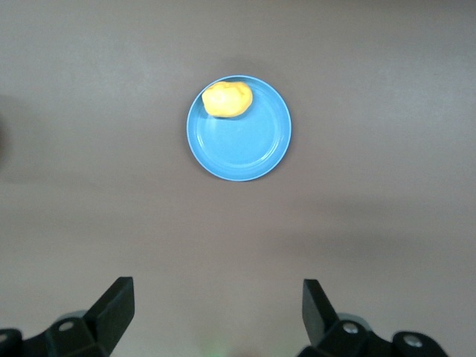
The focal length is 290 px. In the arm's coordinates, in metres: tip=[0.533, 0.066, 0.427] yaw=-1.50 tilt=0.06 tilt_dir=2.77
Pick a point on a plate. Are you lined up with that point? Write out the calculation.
Plate: pixel (246, 141)
Going straight down, the gripper lands at: (237, 175)
Offset right in the image ≈ 0.020 m
Offset up in the image ≈ 0.066 m
Image right, in the arm's axes = (cos(yaw), sin(yaw)) = (cos(-1.50), sin(-1.50)) = (0.071, -0.997)
Image up, in the arm's axes = (-sin(yaw), cos(yaw)) = (0.997, 0.071)
Move = offset right × image right + offset up × image up = 0.020 × (0.071, -0.997) + 0.066 × (0.997, 0.071) = (0.067, -0.015) m
New position = tip + move = (0.533, 0.066) + (0.067, -0.015) = (0.600, 0.051) m
Distance to move = √(0.067² + (-0.015)²) = 0.069 m
Lined up (within 0.02 m)? 0.069 ≥ 0.02, so no
